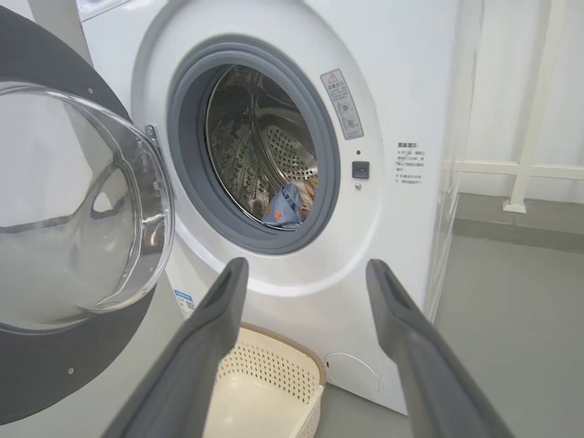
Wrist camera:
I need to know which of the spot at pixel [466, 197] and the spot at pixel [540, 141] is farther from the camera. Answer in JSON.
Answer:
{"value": "spot at pixel [466, 197]"}
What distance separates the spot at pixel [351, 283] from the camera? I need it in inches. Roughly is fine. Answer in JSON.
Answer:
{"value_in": 18}
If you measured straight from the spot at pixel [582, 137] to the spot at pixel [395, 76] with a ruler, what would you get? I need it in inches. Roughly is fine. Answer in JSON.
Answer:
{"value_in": 43}
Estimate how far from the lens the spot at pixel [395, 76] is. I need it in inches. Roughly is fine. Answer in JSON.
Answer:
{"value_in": 12}
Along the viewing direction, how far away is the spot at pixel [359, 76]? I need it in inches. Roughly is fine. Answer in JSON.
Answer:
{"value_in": 13}
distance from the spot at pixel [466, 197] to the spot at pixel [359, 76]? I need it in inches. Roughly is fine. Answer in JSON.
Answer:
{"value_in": 43}
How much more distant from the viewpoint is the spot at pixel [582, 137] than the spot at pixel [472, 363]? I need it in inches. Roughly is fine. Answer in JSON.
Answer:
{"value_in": 14}
